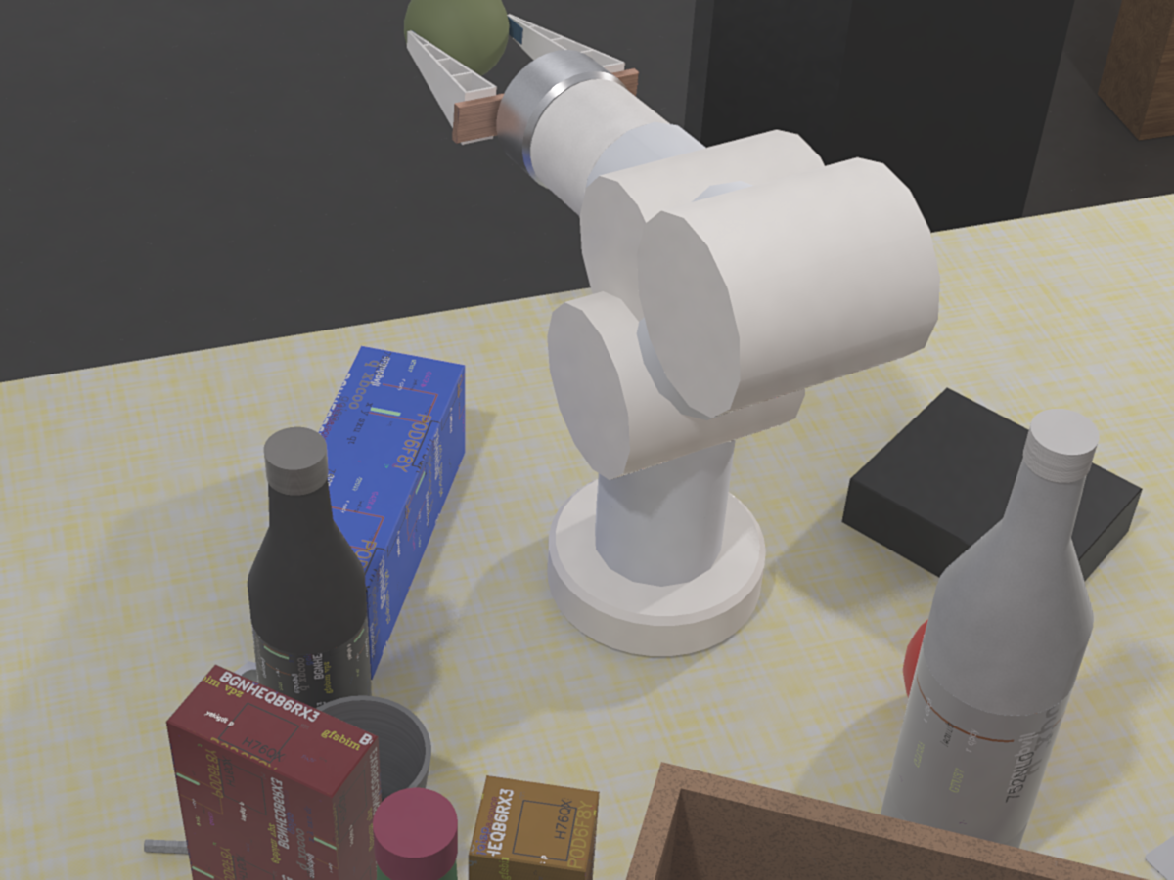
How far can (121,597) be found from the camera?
1.153 m

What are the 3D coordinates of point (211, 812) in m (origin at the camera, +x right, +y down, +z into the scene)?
(-0.177, 0.175, 0.905)

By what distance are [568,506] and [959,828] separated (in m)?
0.319

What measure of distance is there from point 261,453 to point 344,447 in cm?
12.4

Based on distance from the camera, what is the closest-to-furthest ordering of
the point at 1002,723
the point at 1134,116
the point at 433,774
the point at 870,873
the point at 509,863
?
the point at 509,863, the point at 870,873, the point at 1002,723, the point at 433,774, the point at 1134,116

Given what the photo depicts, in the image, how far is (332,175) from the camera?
2.725 meters

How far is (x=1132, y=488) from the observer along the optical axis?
1201mm

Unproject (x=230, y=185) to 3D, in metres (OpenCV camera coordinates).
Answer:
(-0.500, -0.357, 2.698)

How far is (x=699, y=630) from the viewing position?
112.3 cm

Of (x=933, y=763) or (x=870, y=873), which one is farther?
(x=933, y=763)

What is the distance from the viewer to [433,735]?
3.567 ft

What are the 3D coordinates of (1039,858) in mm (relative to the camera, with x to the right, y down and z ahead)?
(197, 183, 839)

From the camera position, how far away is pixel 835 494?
48.97 inches

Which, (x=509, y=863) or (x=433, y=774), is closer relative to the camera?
(x=509, y=863)

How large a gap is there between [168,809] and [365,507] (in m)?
0.200

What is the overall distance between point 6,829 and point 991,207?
1.389 meters

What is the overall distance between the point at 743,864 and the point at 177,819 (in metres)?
0.331

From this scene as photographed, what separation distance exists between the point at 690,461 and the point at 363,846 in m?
0.290

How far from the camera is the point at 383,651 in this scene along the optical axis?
3.699 feet

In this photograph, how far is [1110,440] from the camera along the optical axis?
1293 mm

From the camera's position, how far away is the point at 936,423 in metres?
1.238

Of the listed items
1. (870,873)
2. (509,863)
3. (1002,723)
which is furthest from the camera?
(1002,723)
